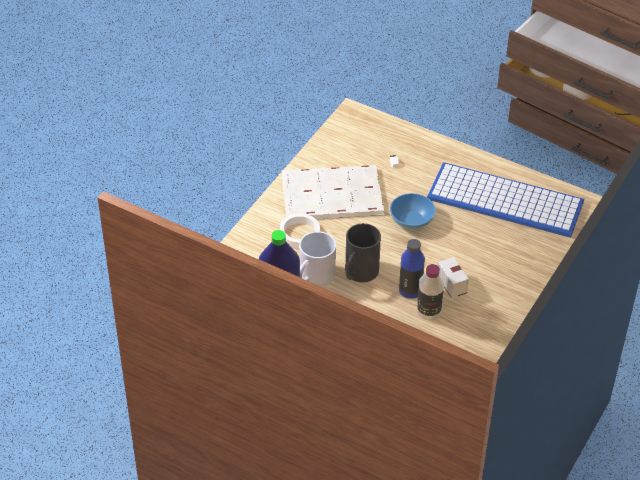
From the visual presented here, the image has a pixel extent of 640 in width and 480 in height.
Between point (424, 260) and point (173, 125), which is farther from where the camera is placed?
point (173, 125)

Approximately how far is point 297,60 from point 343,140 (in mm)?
1423

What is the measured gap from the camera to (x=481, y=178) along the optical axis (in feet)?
11.84

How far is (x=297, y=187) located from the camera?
357.9cm

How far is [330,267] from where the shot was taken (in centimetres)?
334.7

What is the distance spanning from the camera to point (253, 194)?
4633mm

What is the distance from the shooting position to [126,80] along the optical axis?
16.431ft

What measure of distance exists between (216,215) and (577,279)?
71.30 inches

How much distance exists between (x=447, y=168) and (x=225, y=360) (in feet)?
2.91

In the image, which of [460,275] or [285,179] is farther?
[285,179]

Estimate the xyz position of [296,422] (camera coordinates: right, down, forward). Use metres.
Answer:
(-0.049, 0.378, 3.051)

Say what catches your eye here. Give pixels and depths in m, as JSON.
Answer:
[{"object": "book", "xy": [333, 192], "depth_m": 3.568}]

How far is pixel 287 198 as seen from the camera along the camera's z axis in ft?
11.66

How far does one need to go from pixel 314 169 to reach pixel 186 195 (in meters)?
1.08

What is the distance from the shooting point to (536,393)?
3.04 meters

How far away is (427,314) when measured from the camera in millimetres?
3297

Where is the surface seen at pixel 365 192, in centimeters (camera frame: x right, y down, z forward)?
(11.0, -11.5, 356.9)

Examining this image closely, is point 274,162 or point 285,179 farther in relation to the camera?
point 274,162
